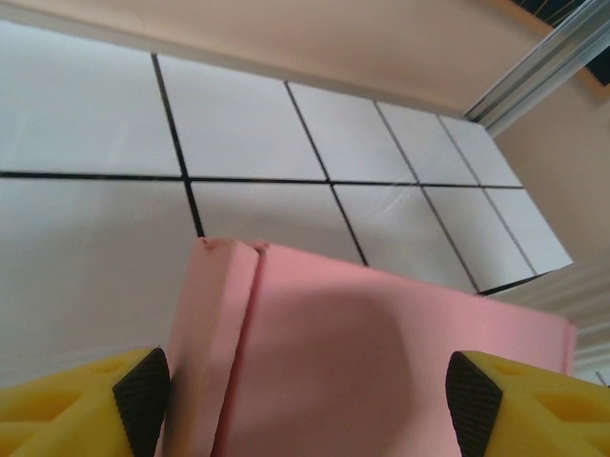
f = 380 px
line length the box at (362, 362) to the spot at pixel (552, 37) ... 49 cm
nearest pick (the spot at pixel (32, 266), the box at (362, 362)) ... The box at (362, 362)
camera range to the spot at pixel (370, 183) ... 28 cm
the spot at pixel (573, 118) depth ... 44 cm
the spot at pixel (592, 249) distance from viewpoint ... 42 cm
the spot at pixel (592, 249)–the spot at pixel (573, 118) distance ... 16 cm
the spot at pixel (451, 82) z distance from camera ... 43 cm
